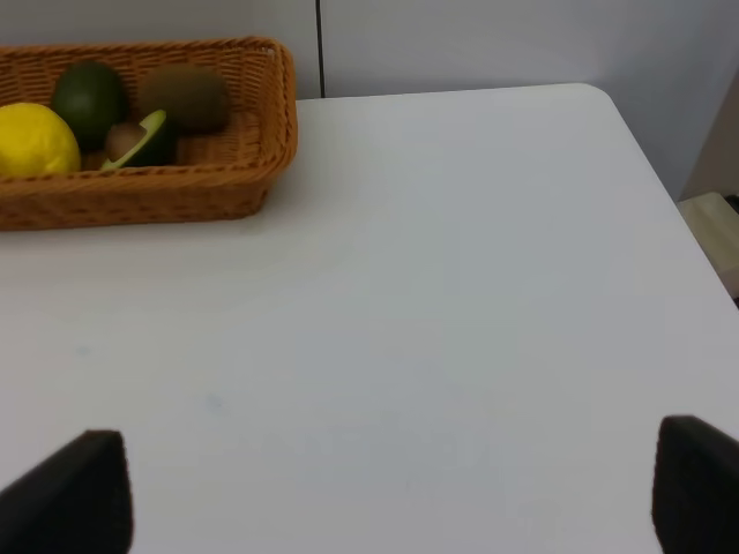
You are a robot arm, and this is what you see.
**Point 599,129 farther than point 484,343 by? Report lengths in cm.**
18.4 cm.

